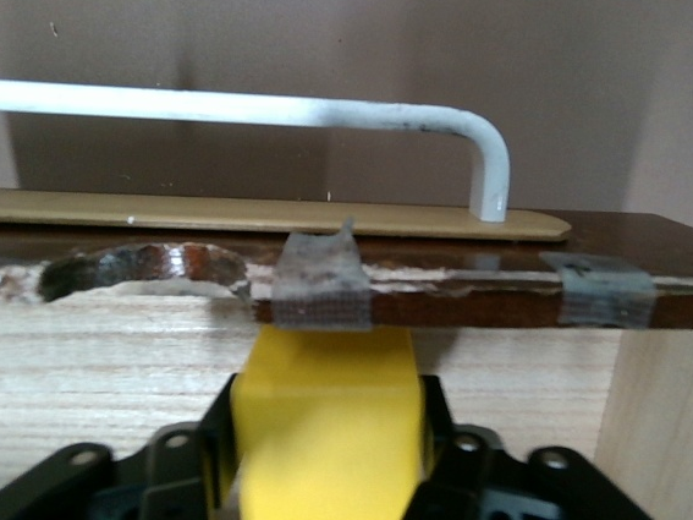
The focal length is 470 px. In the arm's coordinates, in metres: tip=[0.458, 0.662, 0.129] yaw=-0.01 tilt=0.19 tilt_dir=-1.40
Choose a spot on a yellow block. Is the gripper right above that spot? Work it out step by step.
Yellow block: at (328, 421)
Where the gripper would land: (338, 400)
Offset right in the image ≈ -0.001 m
Offset up in the image ≈ 0.022 m (as if seen from straight overhead; perspective puts the point's pixel below the landing spot)
Image right, in the arm's axes = (cos(yaw), sin(yaw)) = (cos(-0.01), sin(-0.01)) = (1.000, -0.010)
Image up, in the arm's axes = (-sin(yaw), cos(yaw)) = (0.010, 1.000)
Move = offset right * image right + offset up * image up = -0.001 * (1.000, -0.010) + 0.022 * (0.010, 1.000) = (-0.001, 0.022) m
Goal = tip + move = (0.458, 0.662) + (-0.001, 0.022) = (0.457, 0.684) m
Length of the move = sqrt((-0.001)^2 + 0.022^2) = 0.022 m
Lined up (within 0.02 m)? 0.022 >= 0.02, so no
